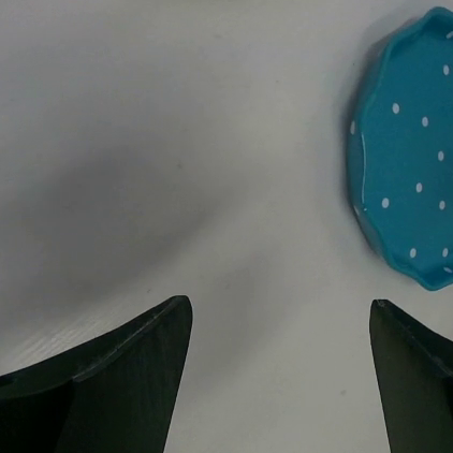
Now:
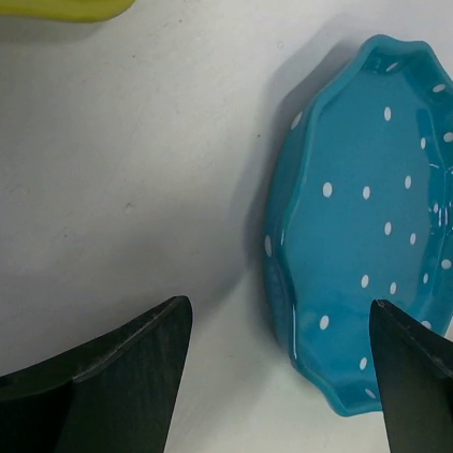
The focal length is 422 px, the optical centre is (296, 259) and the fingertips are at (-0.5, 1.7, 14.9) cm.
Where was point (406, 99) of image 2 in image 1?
out of view
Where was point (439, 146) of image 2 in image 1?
out of view
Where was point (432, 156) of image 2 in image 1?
out of view
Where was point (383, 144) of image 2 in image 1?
[441, 92]
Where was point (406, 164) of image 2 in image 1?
out of view
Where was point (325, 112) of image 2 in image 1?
[396, 54]
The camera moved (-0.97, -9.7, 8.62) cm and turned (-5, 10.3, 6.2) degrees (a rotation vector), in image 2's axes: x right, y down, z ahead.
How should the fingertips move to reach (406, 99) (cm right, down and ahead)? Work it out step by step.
Same point in image 1: out of view, so can't triangulate
Depth by eye ≈ 23.0 cm
Right of the camera = (x - centre x) · depth / focal length = (406 - 296) · 23.0 / 422 = 6.0 cm
Down from the camera = (y - centre y) · depth / focal length = (99 - 259) · 23.0 / 422 = -8.7 cm
From the fingertips = (right, down, depth) - fingertips = (6.0, -8.7, 23.0) - (-0.5, 1.7, 14.9) = (6.5, -10.4, 8.1) cm
Would the fingertips close on that exact spot? no
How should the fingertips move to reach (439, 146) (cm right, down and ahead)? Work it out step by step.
Same point in image 1: out of view, so can't triangulate
Depth by eye ≈ 26.6 cm
Right of the camera = (x - centre x) · depth / focal length = (439 - 296) · 26.6 / 422 = 9.0 cm
Down from the camera = (y - centre y) · depth / focal length = (146 - 259) · 26.6 / 422 = -7.1 cm
From the fingertips = (right, down, depth) - fingertips = (9.0, -7.1, 26.6) - (-0.5, 1.7, 14.9) = (9.5, -8.8, 11.7) cm
Would the fingertips close on that exact spot? no
